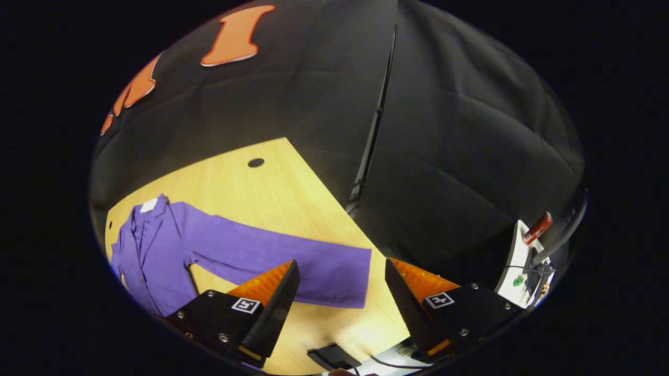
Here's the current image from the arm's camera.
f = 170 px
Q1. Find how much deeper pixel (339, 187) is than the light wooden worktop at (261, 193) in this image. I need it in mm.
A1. about 512 millimetres

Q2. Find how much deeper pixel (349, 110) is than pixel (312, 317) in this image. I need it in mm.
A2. about 377 millimetres

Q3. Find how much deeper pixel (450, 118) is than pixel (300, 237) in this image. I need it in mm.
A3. about 119 millimetres

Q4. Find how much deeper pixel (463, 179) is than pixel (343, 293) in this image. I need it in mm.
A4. about 270 millimetres

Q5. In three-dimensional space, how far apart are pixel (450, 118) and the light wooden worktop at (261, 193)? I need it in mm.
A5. about 628 millimetres

